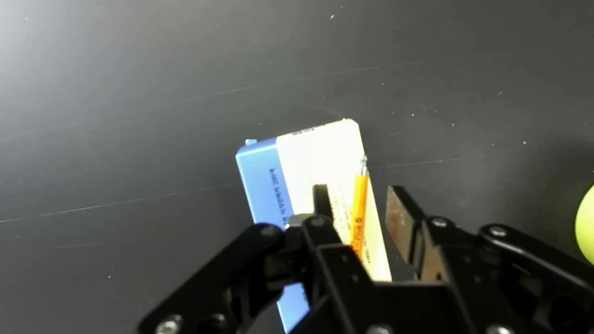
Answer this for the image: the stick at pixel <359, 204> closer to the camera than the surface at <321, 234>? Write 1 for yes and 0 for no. 0
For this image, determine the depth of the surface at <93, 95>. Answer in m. 0.234 meters
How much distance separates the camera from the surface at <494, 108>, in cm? 23.6 centimeters
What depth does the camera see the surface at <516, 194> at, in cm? 24.6 centimeters
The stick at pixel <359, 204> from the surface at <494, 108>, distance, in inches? 4.9 inches
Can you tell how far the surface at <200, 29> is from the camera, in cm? 22.6 centimeters
